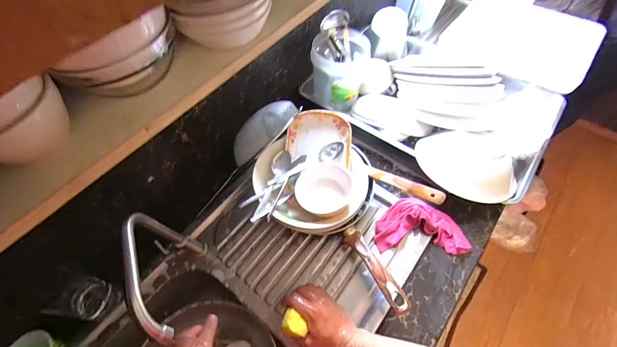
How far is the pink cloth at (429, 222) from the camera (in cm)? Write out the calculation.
Edge pixels: (374, 238), (469, 242)
Physical span ≈ 20.2 cm
Span in pixels = √((469 - 374)² + (242 - 238)²) = 95 px
Focal length ≈ 280 px
Distance = focal length · physical span / span in pixels = 280 · 20.2 / 95 = 59.5 cm
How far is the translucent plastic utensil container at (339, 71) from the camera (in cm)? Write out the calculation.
Edge pixels: (349, 28), (348, 110)
Physical span ≈ 21.1 cm
Span in pixels = √((349 - 348)² + (110 - 28)²) = 82 px
Distance = focal length · physical span / span in pixels = 280 · 21.1 / 82 = 72.0 cm
